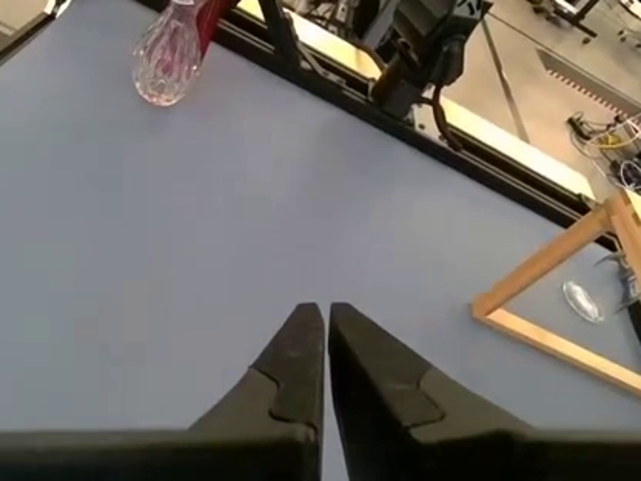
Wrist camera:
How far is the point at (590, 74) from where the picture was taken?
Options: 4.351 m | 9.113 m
4.351 m

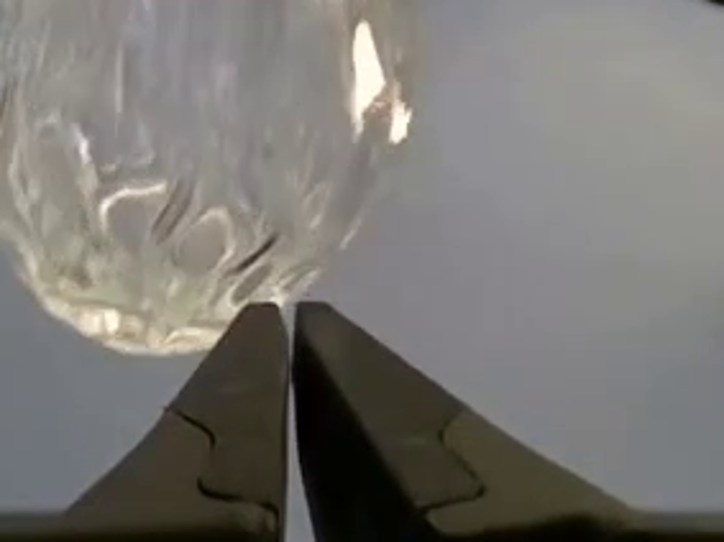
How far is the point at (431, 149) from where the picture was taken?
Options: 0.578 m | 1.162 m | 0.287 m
0.287 m

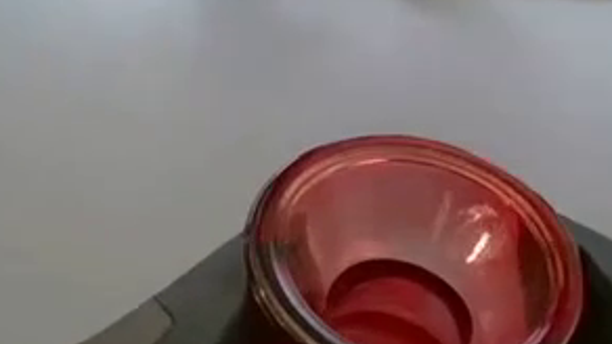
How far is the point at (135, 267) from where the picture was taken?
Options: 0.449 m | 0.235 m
0.235 m

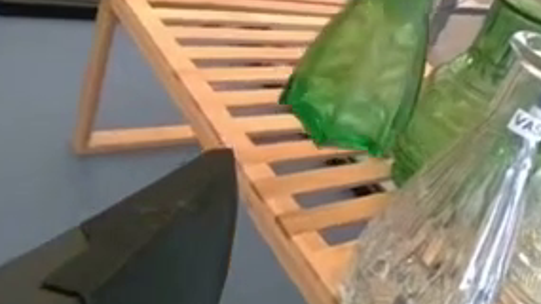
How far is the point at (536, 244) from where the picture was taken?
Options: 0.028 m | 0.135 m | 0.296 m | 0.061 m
0.296 m

